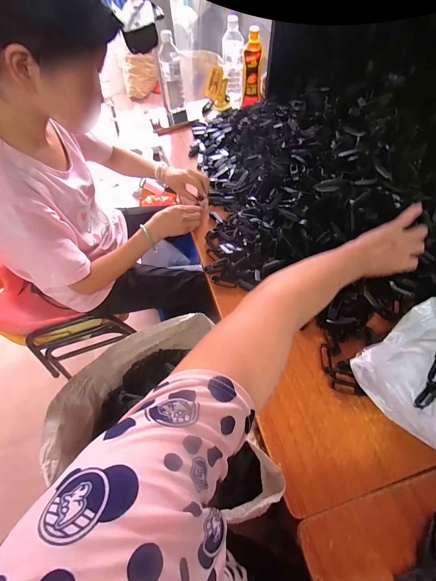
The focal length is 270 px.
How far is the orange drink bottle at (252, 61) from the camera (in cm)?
88.8
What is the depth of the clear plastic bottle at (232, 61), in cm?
91.7
